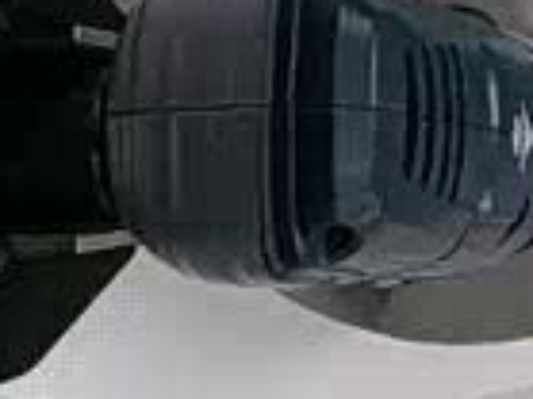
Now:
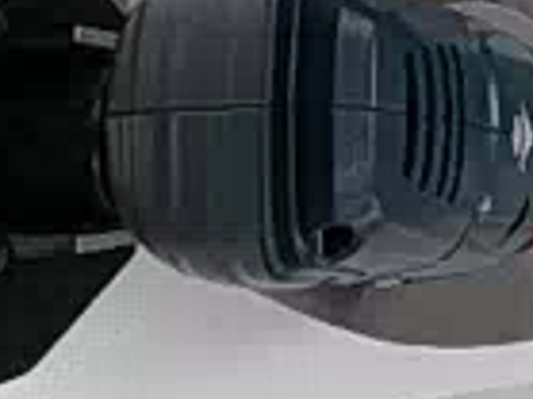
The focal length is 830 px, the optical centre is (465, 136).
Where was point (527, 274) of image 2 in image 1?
[529, 273]
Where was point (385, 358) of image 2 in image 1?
[407, 362]
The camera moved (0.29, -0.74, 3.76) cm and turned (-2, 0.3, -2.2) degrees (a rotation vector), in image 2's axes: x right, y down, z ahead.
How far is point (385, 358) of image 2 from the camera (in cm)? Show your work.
Same point in image 1: (407, 362)
Lens distortion: small
Without the rotation = (407, 362) rotated by (2, -0.3, 2.2) degrees = (395, 329)
Parallax in y = 329 − 358 = -29 px
Pixels from centre = 329 − 136 = 193 px
Depth = (focal length × move down − pixels from centre × move ahead) ÷ parallax = (830 × (-0.74) − 193 × 3.76) ÷ (-29) = (-614.2 − 725.68) ÷ (-29) = -1339.88 ÷ (-29) = 46.2 cm
